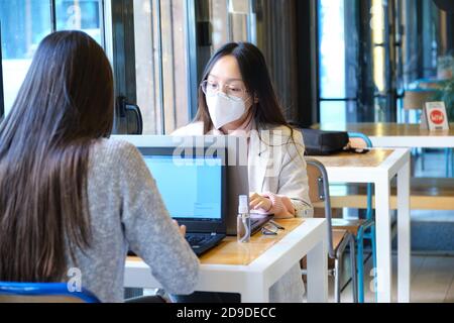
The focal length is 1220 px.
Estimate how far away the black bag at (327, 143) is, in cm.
559.7
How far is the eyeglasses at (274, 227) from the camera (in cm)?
331.2
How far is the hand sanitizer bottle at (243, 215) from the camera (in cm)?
307.9
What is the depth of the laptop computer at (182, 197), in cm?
312.6
